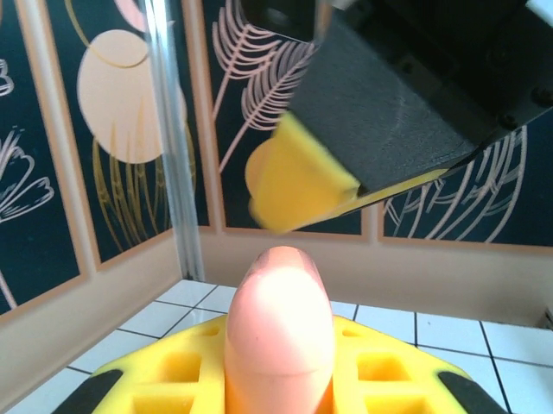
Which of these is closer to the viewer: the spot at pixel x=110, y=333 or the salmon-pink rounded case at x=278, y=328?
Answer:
the salmon-pink rounded case at x=278, y=328
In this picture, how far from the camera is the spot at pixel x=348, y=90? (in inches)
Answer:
3.9 inches
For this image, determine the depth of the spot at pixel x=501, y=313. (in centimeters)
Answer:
62.0 centimeters
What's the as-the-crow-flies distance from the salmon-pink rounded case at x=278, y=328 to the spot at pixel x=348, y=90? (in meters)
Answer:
0.072 meters
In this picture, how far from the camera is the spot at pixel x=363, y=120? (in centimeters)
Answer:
9.9 centimeters
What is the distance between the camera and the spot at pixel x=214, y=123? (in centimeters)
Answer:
73.3 centimeters
